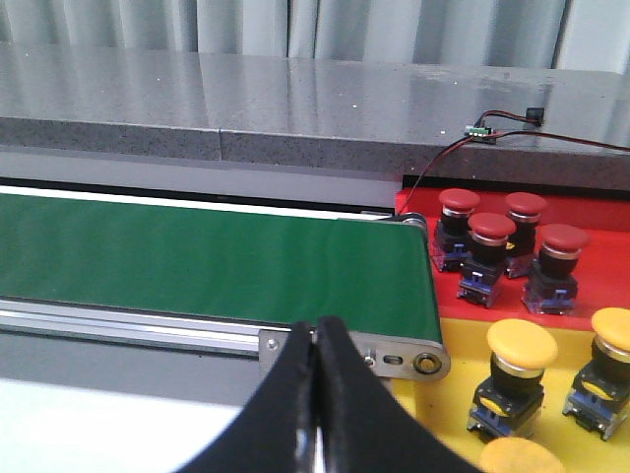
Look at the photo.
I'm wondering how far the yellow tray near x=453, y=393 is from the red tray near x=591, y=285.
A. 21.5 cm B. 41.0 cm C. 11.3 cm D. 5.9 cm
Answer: A
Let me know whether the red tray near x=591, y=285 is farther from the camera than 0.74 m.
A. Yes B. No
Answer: B
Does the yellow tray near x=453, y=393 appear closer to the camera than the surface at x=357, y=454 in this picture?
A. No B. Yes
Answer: A
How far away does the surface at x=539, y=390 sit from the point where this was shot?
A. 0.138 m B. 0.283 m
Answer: B
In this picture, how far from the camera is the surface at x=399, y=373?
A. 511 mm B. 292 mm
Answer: B
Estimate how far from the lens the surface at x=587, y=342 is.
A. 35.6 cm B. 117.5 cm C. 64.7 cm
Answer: A
